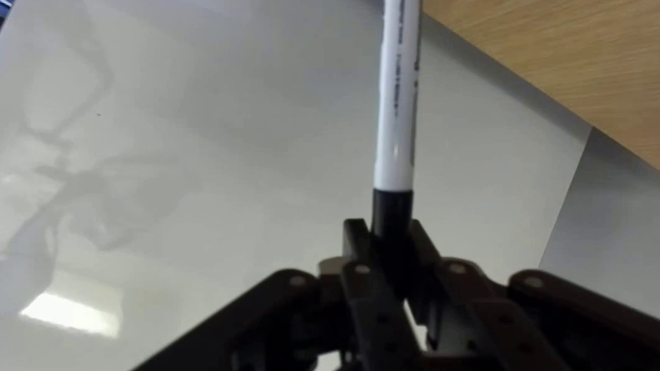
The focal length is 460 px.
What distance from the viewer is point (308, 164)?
1.703 feet

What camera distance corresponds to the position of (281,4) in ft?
1.588

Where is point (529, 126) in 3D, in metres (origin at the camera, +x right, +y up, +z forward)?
(0.255, 0.076, 0.605)

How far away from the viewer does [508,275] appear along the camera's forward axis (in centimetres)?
62.9

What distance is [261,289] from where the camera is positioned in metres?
0.115

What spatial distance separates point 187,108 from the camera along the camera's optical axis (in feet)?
1.534

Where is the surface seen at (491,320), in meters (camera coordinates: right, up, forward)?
(0.034, -0.029, 0.099)

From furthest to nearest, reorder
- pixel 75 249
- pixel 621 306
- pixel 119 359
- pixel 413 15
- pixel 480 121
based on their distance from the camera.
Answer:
pixel 480 121, pixel 119 359, pixel 75 249, pixel 413 15, pixel 621 306

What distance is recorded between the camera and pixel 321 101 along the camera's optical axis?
1.683 ft

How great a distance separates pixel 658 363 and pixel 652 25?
0.248m

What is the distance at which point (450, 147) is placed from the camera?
0.570 metres

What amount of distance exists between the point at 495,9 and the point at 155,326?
17.27 inches

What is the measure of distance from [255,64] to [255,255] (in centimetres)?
21.0

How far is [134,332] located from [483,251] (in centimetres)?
43.7

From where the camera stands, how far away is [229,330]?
98mm

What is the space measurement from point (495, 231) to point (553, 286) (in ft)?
1.697

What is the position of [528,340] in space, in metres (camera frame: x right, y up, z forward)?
(0.039, -0.031, 0.093)

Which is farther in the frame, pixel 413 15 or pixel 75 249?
pixel 75 249

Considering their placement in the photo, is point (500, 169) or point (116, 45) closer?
point (116, 45)

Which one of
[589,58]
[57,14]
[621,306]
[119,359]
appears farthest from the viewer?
[119,359]

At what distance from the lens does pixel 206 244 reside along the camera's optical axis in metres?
0.493

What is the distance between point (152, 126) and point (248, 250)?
0.169 metres
